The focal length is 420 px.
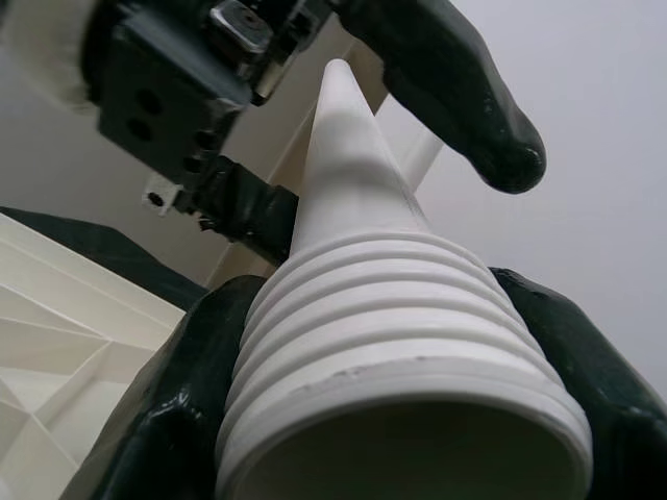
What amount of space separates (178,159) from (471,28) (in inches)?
2.72

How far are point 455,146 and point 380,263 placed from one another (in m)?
0.044

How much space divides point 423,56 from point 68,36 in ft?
0.230

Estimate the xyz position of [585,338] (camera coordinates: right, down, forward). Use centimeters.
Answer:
(3.9, 1.5, 6.5)

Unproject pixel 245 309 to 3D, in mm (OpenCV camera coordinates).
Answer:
(-15, 11, 73)

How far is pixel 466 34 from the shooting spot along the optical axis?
8.5cm

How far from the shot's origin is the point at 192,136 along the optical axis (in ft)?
0.291

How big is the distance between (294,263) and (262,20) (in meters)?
0.058

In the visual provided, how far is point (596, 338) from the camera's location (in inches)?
2.57

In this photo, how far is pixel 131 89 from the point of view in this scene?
84 millimetres

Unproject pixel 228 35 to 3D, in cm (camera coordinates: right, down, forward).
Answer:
(-2.1, -4.1, 8.3)

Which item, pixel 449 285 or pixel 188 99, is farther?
pixel 188 99

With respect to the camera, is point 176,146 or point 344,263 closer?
point 344,263

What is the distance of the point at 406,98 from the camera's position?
0.304 ft

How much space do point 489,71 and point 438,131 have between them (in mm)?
15

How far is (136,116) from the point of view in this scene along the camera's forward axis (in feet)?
0.290

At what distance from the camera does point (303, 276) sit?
0.204ft

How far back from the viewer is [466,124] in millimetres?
86

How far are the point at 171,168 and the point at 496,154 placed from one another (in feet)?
0.231

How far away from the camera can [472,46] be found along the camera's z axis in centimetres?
8.4
